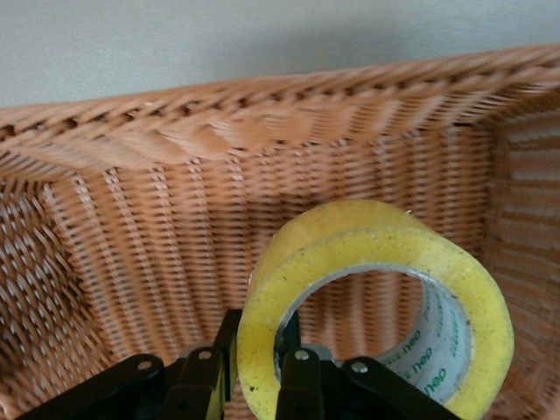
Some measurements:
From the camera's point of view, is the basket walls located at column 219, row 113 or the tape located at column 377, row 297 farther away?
The tape.
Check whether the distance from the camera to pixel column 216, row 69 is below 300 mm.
Yes.
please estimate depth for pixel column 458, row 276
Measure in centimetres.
About 11.7 cm.
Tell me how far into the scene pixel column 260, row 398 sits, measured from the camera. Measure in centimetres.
About 13.5 cm.
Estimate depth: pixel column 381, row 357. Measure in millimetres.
About 187 mm.
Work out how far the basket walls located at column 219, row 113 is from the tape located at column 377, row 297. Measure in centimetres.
About 16.8 cm.
